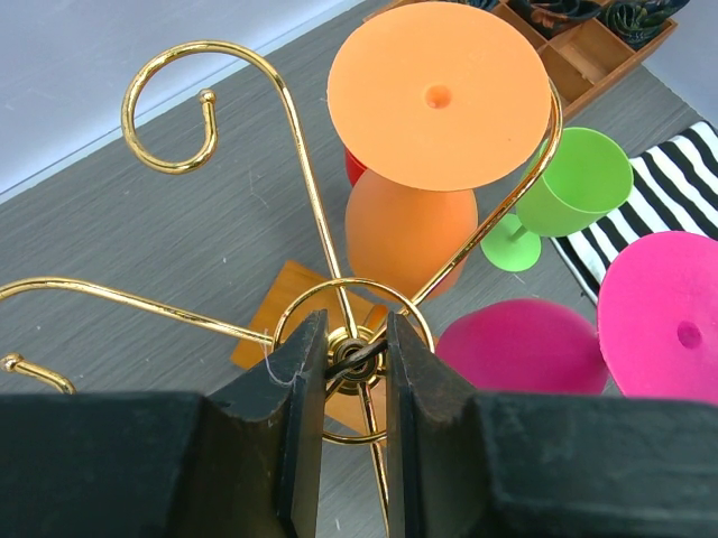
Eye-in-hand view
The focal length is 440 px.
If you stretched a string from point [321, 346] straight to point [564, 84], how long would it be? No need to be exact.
About 59 cm
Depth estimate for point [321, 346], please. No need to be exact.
About 13 cm
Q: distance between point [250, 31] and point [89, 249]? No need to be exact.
About 34 cm
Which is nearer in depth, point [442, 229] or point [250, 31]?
Point [442, 229]
